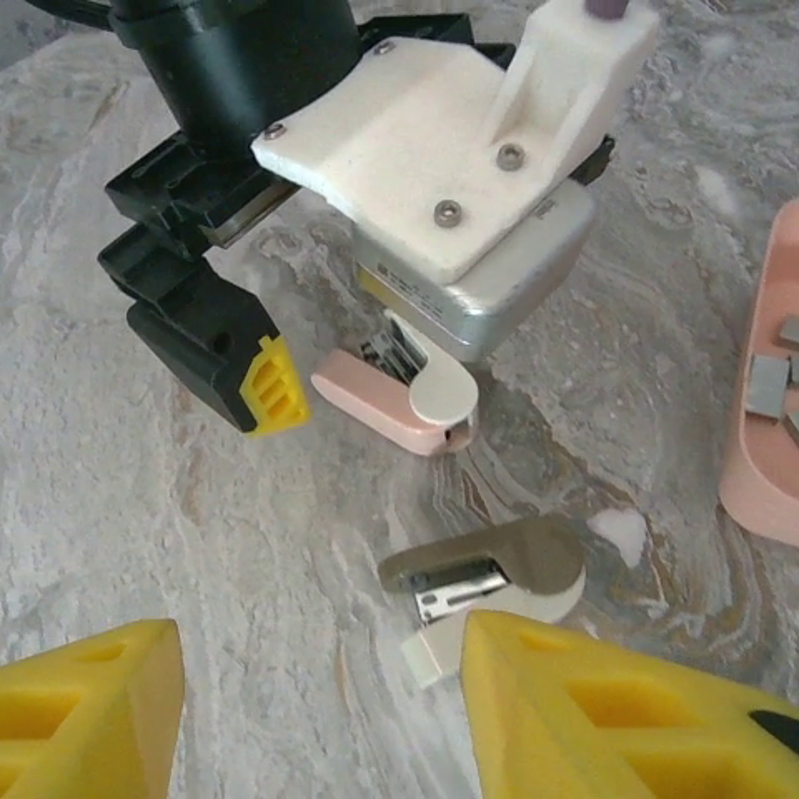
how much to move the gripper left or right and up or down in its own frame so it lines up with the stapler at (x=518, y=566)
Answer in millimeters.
The sideways and vertical offset from the gripper's axis to the stapler at (x=518, y=566) is 65 millimeters right and 66 millimeters down.

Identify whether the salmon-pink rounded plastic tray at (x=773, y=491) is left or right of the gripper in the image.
right

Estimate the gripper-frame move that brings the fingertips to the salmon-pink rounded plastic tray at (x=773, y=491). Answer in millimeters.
You'd move 135 millimeters right, 34 millimeters down and 92 millimeters forward.

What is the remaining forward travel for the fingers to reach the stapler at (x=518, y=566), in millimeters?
96 millimeters ahead.

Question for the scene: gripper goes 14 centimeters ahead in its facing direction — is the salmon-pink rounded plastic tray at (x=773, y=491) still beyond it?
no

